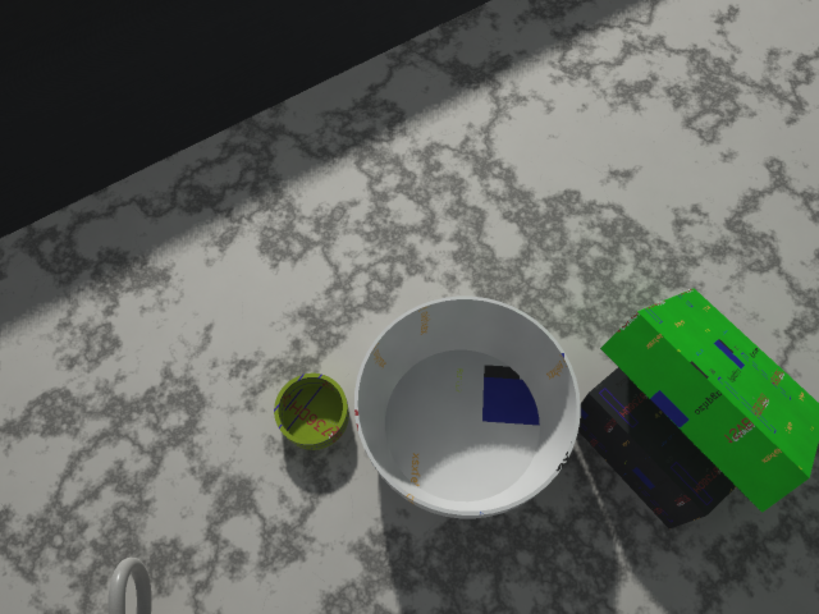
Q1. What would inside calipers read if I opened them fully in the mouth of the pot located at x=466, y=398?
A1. 15.1 cm

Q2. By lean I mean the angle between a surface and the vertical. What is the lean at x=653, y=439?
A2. 90 deg

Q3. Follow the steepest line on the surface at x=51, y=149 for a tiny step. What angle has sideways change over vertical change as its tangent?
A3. 0 deg

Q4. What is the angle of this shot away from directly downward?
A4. 23 deg

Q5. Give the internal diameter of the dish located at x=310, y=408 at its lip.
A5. 4.9 cm

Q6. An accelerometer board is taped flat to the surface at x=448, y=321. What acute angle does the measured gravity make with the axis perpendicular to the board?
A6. 79 deg

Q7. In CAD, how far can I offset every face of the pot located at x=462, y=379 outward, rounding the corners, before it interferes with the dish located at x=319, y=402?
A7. 1.5 cm

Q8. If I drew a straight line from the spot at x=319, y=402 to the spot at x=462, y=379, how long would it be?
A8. 11.5 cm

